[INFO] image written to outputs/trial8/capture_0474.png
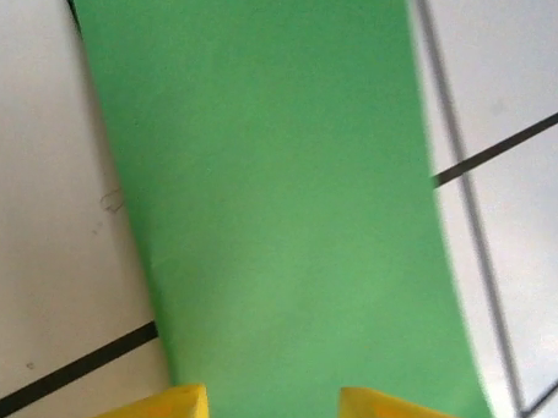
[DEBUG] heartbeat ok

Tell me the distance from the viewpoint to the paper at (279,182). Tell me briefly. The camera is 0.125 m from the paper at (279,182).
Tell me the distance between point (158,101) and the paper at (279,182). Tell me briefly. 0.036 m
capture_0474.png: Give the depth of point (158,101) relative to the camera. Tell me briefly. 0.109 m from the camera.
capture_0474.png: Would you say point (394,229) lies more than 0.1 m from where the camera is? yep
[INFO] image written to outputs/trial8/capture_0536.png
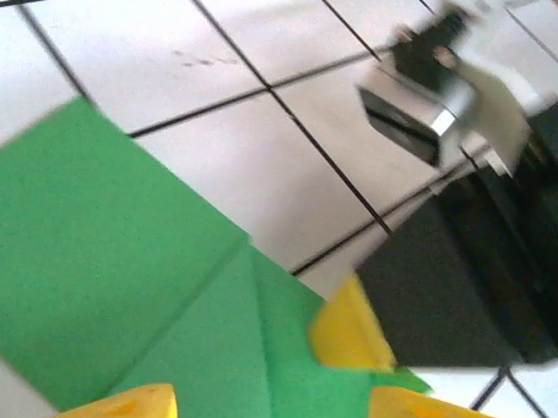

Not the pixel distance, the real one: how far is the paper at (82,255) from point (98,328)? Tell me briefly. ~0.032 m
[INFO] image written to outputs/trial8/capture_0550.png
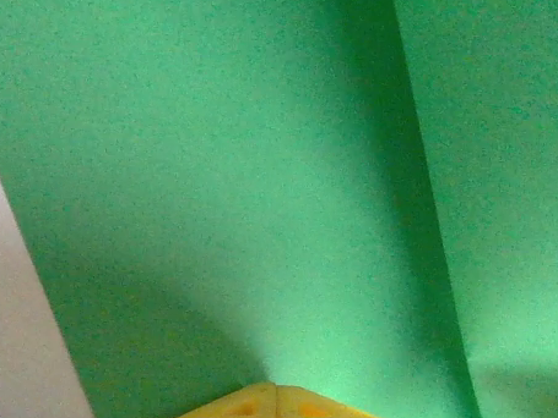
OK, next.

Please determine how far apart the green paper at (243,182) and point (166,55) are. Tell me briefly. Close to 0.024 m.
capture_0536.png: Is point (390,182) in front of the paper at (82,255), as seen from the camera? nope
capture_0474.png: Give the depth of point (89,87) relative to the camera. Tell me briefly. I'd say 0.102 m.
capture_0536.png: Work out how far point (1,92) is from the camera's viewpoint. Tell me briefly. Looks like 0.223 m.
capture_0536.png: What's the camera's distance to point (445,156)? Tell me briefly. About 0.196 m from the camera.
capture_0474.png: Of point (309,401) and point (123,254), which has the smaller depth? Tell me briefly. That's point (123,254).
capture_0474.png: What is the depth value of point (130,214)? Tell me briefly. 0.106 m from the camera.
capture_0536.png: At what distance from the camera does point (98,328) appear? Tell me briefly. It's 0.183 m away.
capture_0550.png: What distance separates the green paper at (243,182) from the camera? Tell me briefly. Roughly 0.083 m from the viewpoint.
